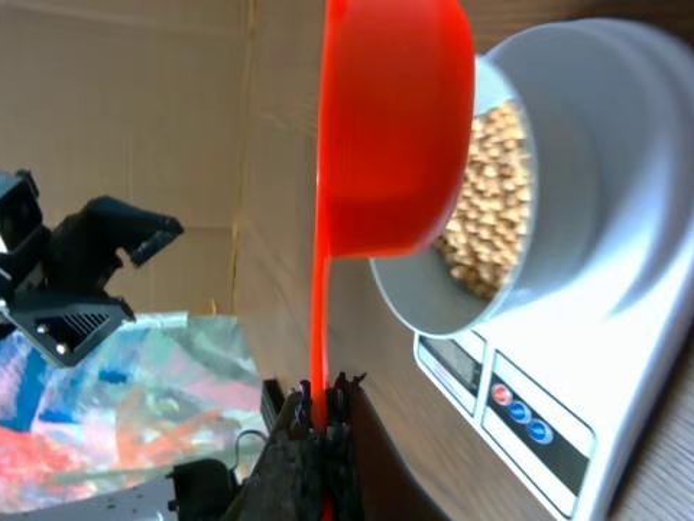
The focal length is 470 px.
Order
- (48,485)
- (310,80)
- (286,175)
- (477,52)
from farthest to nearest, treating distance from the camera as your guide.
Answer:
(48,485), (286,175), (310,80), (477,52)

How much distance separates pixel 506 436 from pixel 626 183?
0.508 feet

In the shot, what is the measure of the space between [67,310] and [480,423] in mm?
276

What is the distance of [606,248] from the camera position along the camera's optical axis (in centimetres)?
18.5

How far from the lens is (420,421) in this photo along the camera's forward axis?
374mm

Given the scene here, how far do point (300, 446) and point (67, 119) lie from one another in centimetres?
94.3

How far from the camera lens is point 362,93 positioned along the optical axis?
0.09 meters

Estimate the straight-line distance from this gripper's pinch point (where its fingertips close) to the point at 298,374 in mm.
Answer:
568

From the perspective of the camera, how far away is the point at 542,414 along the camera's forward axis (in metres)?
0.24

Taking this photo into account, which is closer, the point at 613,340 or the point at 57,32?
the point at 613,340

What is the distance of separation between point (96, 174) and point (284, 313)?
489 millimetres

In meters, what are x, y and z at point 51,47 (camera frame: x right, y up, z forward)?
(-0.512, 0.369, 0.767)

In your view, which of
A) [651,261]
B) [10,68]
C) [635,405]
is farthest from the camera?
[10,68]

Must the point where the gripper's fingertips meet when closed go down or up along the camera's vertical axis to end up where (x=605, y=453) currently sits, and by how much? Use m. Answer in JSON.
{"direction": "down", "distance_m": 0.048}

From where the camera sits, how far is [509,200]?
216 millimetres

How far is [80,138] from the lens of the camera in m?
0.84

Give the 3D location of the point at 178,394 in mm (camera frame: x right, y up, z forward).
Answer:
(-419, -332, 1136)

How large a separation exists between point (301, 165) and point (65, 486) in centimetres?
105.3

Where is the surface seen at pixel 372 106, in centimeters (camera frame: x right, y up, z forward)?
(0.5, 3.0, 9.0)

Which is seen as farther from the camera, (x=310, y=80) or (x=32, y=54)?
(x=32, y=54)

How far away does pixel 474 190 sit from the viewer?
0.764 feet

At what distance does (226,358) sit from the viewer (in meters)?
1.15

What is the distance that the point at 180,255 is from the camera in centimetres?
100.1

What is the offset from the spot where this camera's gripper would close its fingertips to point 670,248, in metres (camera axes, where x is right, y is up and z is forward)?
(0.122, 0.039, 0.080)

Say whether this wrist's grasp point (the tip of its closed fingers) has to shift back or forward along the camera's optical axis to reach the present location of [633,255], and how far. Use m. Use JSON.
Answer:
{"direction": "forward", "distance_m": 0.083}

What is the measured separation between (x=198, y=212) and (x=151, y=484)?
589mm

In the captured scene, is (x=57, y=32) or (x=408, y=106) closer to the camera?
(x=408, y=106)
